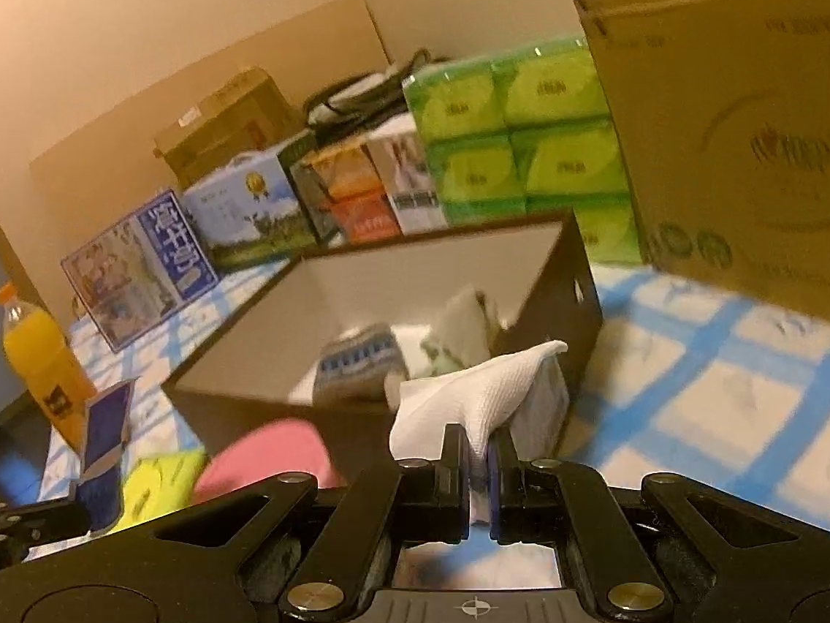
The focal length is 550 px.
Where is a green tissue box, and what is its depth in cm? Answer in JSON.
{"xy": [559, 159], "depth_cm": 56.8}
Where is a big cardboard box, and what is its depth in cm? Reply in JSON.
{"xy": [247, 113], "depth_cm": 149.3}
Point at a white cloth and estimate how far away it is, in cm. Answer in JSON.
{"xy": [522, 384], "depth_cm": 15.7}
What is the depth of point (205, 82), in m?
1.558
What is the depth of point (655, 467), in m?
0.352
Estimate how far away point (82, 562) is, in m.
0.056
